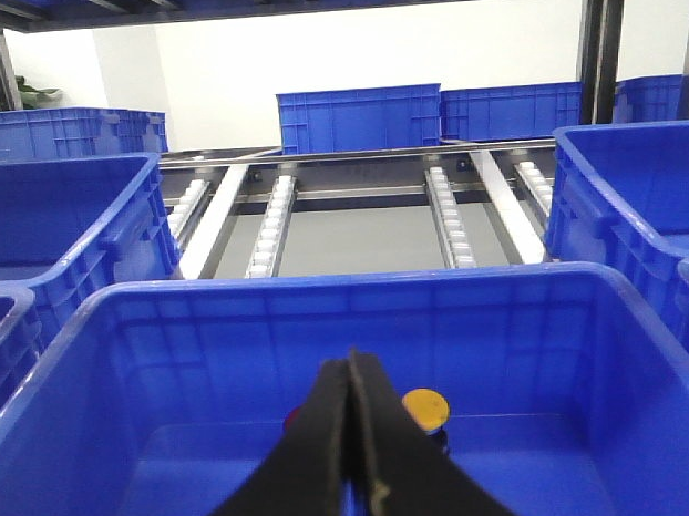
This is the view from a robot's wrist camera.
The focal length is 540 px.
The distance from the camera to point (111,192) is 77.0cm.
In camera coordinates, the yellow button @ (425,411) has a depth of 43.4cm.
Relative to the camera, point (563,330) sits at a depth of 46.9cm.
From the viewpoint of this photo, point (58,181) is 76.3cm away.
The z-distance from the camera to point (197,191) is 105.3cm.
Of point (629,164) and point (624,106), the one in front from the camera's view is point (629,164).
